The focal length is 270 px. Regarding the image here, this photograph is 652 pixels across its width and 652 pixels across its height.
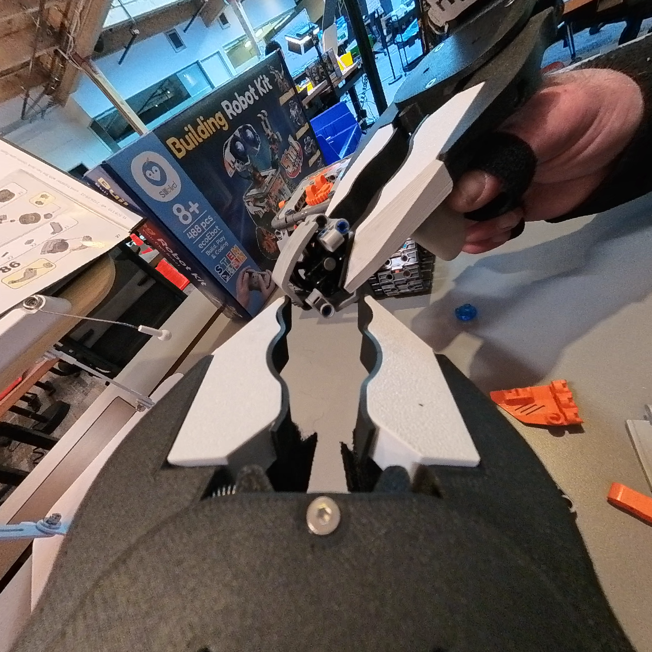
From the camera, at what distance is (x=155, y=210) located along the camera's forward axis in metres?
0.279

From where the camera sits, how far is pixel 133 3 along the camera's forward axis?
15.254 feet

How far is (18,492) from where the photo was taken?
397 mm

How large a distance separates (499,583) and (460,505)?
0.013 metres

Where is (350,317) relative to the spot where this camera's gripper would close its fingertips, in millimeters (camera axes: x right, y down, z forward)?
(27, 6, 144)

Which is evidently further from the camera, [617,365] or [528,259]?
[528,259]

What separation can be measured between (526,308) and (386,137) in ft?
0.524

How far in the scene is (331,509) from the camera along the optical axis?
0.051m

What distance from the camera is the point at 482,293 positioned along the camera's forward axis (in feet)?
0.771

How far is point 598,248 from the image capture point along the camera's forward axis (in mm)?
210

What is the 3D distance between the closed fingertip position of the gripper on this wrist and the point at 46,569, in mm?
391

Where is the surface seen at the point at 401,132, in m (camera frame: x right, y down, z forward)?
(0.046, -0.116, 0.164)

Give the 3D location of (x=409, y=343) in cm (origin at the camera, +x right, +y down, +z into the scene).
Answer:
(3.0, 0.6, 9.8)

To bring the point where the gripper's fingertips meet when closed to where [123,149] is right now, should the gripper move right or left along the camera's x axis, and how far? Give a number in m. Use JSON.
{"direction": "left", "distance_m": 0.187}

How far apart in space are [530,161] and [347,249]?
9.1 cm

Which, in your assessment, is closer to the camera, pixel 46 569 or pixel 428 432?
pixel 428 432

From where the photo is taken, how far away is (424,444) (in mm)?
65

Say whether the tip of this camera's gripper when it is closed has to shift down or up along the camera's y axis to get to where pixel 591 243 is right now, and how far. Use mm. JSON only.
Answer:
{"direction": "up", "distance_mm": 49}

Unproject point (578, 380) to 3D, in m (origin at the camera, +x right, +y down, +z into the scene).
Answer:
(0.151, 0.033, 0.164)

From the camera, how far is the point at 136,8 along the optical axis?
467.9 centimetres

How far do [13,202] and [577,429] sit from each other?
0.461 meters

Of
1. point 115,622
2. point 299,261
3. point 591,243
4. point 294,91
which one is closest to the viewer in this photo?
point 115,622

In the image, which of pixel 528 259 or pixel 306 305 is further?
pixel 528 259

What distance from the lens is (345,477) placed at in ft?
0.631

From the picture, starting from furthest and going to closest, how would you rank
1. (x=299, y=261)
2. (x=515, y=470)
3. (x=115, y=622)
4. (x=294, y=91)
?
(x=294, y=91) → (x=299, y=261) → (x=515, y=470) → (x=115, y=622)

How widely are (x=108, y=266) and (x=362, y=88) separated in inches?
164.53

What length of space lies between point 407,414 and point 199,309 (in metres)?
0.508
